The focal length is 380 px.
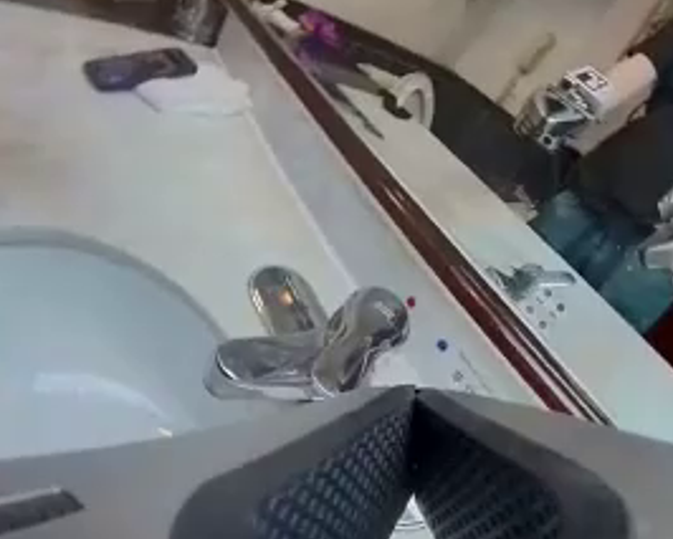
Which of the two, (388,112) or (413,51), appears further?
(413,51)

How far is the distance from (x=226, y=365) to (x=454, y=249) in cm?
21.5

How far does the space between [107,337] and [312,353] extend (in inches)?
9.07

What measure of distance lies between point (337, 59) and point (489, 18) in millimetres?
993

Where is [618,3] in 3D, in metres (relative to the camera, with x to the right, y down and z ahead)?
(1.264, -1.187, 1.157)

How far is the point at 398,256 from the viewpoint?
0.387m

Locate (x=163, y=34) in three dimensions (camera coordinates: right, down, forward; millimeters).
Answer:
(-401, -486, 720)

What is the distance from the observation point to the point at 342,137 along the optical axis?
0.441 m

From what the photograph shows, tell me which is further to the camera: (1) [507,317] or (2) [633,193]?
(2) [633,193]

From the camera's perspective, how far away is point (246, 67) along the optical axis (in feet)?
2.132

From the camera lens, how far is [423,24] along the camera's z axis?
153.4 cm

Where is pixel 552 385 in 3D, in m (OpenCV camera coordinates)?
(0.165, 0.099, 0.273)

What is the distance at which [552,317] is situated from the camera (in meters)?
0.585

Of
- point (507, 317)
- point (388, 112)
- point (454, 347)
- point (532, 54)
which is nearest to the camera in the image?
point (507, 317)

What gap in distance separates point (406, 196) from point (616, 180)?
2.062 feet

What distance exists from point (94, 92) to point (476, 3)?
5.899 ft

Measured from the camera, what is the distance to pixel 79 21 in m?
0.593

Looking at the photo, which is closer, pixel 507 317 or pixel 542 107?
pixel 507 317

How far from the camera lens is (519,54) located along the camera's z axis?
5.086ft

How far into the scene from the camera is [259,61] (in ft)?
1.996

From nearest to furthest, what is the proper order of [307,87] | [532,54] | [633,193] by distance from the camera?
[307,87]
[633,193]
[532,54]

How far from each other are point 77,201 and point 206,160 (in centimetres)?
18.1

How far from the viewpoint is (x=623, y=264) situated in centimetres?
70.7
